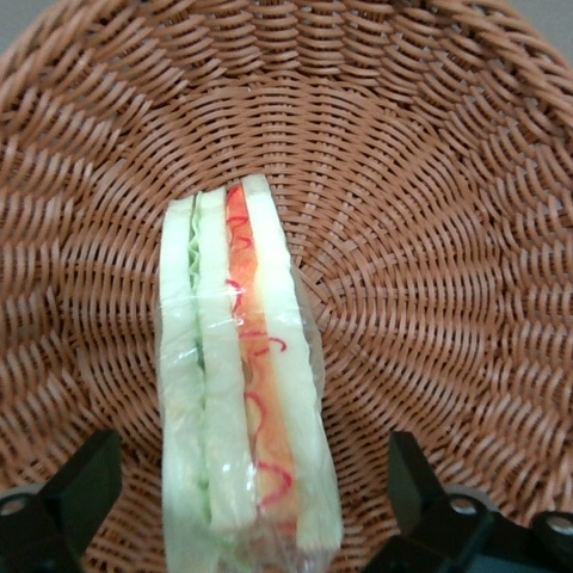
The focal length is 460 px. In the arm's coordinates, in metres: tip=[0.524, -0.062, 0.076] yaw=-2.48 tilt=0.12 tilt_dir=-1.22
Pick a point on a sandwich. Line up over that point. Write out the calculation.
Sandwich: at (240, 382)
Going straight down, the gripper lands at: (257, 441)
Gap right in the picture ~ -0.004 m
Gap up in the picture ~ 0.027 m
Picture right, in the arm's axes = (cos(yaw), sin(yaw)) = (cos(-2.48), sin(-2.48)) = (-0.789, -0.614)
Picture up, in the arm's axes = (-sin(yaw), cos(yaw)) = (0.614, -0.789)
Move = gap right * picture right + gap up * picture up = -0.004 * (-0.789, -0.614) + 0.027 * (0.614, -0.789) = (0.020, -0.019) m
New position = tip + move = (0.524, -0.062) + (0.020, -0.019) = (0.544, -0.081) m
Length of the move = sqrt(0.020**2 + (-0.019)**2) = 0.028 m
Lined up already (within 0.02 m)? 0.028 >= 0.02, so no
